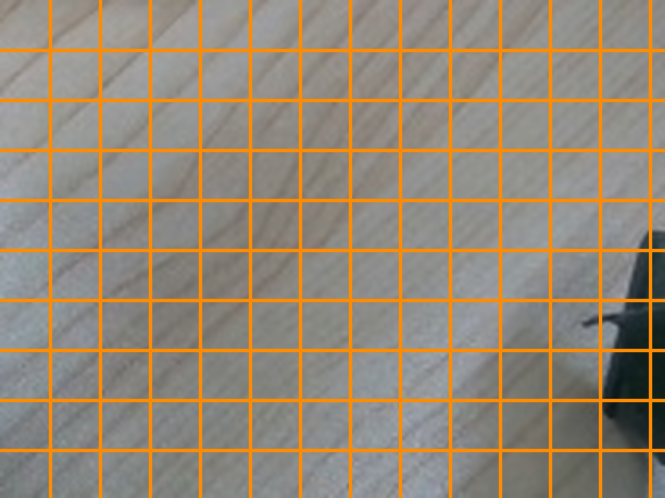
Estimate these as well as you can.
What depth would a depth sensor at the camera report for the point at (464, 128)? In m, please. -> 0.140
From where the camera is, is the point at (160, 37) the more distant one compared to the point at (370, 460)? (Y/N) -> Y
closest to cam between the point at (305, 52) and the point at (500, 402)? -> point at (500, 402)
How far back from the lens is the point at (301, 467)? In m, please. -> 0.108
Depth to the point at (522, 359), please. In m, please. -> 0.123
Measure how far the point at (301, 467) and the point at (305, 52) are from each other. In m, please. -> 0.072
